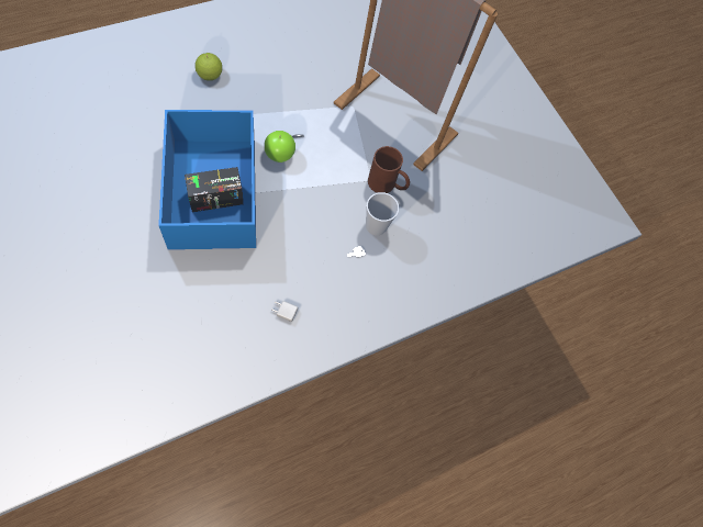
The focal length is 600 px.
Q: How far is the box seen at 214,189 from me, looking through this camera (meters)? Tell me briefly.
A: It's about 1.37 m away.
Q: How far from the camera would you say the cup seen at 381,211 is (meters)? Tell me briefly.
A: 1.45 m from the camera.
Q: Using depth, how far is the mug seen at 383,177 from the cup seen at 381,211 (meters)? Tell me briefly.
A: roughly 0.08 m
